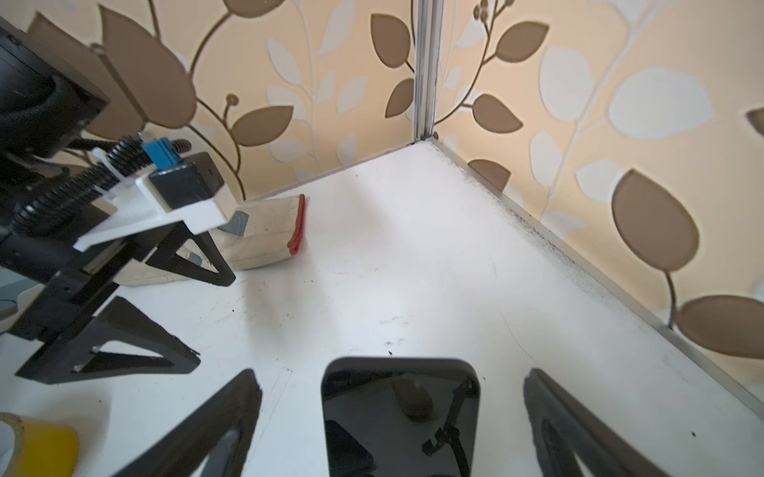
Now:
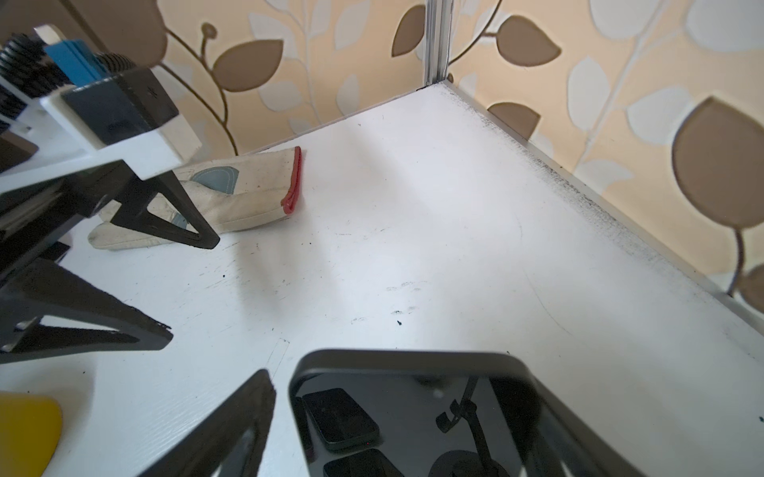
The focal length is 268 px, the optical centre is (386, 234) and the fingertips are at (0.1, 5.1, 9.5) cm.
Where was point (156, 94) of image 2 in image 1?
[212, 172]
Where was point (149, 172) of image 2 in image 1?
[200, 229]
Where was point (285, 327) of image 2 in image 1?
[289, 357]
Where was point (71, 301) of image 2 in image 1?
[134, 329]
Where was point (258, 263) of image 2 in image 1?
[265, 298]
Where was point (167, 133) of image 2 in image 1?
[218, 200]
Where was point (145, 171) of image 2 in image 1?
[198, 228]
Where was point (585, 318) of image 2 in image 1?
[550, 348]
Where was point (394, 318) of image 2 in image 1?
[386, 349]
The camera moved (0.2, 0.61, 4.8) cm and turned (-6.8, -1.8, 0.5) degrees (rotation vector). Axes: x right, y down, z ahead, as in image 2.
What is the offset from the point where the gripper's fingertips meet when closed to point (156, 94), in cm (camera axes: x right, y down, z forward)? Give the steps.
Same point in image 1: (212, 172)
Lens distortion: small
Without the rotation = (212, 172) rotated by (6.8, 1.8, -0.5) degrees = (217, 141)
Parallax in x = 217 - 156 = 61 px
Pixels from centre = 217 - 386 = -169 px
Depth = (focal length * move right - pixels from centre * move ahead) / parallax = (268 * 0.2 - (-169) * 4.8) / 61 = (53.6 - (-811.2)) / 61 = 864.8 / 61 = 14.2 cm
Right of the camera ≈ -12.2 cm
Down from the camera ≈ -7.0 cm
From the fingertips = (right, down, depth) - fingertips = (-12.2, -7.0, 14.2) - (0.1, 5.1, 9.5) = (-12.3, -12.1, 4.7) cm
Between the fingers? no
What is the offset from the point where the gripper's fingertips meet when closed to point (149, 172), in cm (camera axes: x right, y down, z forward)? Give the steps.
Same point in image 1: (200, 229)
Lens distortion: small
Without the rotation = (200, 229) rotated by (6.8, 1.8, -0.5) degrees = (210, 199)
Parallax in x = 210 - 149 = 61 px
Pixels from centre = 210 - 386 = -176 px
Depth = (focal length * move right - pixels from centre * move ahead) / parallax = (268 * 0.2 - (-176) * 4.8) / 61 = (53.6 - (-844.8)) / 61 = 898.4 / 61 = 14.7 cm
Right of the camera ≈ -13.1 cm
Down from the camera ≈ -3.2 cm
From the fingertips = (right, down, depth) - fingertips = (-13.1, -3.2, 14.7) - (0.1, 5.1, 9.5) = (-13.2, -8.3, 5.2) cm
Between the fingers? no
